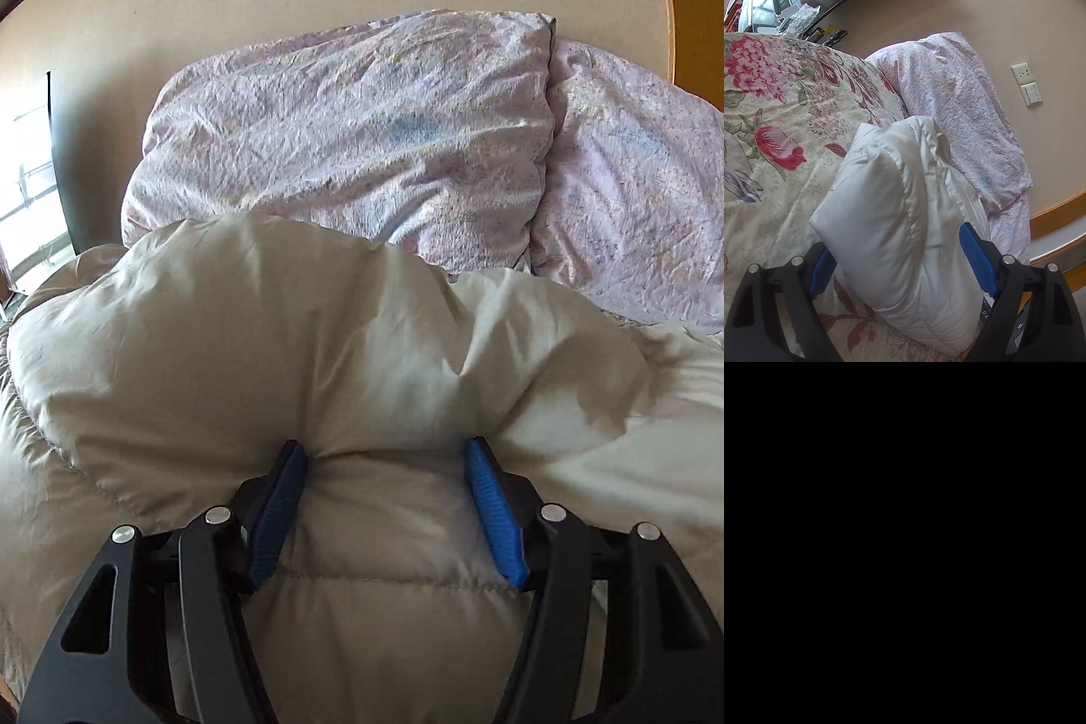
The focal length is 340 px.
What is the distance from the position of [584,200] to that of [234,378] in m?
0.37

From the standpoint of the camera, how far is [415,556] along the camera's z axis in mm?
85

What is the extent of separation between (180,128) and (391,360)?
0.55 m

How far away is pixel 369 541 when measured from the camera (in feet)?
0.30

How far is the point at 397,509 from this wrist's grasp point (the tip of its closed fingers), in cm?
3.2

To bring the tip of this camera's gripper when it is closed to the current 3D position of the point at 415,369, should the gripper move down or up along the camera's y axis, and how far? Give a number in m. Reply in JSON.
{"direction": "up", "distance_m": 0.034}

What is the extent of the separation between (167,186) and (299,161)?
0.21 meters

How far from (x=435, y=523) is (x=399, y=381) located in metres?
0.05

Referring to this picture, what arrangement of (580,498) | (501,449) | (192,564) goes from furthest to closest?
(501,449), (580,498), (192,564)

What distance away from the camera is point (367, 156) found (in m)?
0.32

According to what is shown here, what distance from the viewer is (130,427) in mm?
91

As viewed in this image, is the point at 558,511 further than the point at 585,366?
No

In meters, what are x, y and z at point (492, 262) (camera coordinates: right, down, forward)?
(0.125, -0.097, 0.303)

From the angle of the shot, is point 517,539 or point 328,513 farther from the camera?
point 328,513

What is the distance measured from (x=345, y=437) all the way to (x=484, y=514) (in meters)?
0.05

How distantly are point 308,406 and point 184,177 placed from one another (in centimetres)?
44.3

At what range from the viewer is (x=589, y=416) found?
0.331 feet

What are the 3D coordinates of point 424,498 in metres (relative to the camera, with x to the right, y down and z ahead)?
(0.019, 0.043, 0.100)

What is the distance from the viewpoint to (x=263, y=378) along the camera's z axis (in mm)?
110

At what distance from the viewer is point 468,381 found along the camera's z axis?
10.4 cm

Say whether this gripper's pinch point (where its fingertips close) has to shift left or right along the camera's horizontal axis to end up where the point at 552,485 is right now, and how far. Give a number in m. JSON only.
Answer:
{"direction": "right", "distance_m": 0.055}

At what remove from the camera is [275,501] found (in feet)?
0.27

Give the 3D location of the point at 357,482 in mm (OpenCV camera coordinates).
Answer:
(-2, 40, 107)

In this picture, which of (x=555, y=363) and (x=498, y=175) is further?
(x=498, y=175)

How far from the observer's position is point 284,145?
343 mm

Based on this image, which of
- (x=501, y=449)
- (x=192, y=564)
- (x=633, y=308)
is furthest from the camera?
(x=633, y=308)

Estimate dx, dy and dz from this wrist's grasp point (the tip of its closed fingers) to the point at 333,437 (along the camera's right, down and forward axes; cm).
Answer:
(-2.0, -1.1, -1.7)
